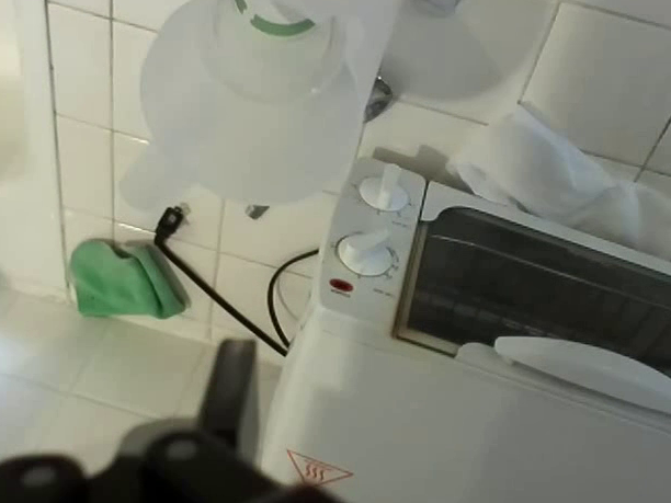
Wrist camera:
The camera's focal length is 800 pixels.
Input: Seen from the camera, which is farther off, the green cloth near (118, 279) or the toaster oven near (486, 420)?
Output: the green cloth
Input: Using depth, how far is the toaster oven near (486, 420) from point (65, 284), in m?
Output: about 0.529 m
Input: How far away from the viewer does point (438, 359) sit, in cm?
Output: about 54.4 cm
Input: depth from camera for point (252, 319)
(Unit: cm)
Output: about 86.2 cm
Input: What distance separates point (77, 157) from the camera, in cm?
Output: about 77.1 cm
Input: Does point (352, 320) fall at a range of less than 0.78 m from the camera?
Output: yep
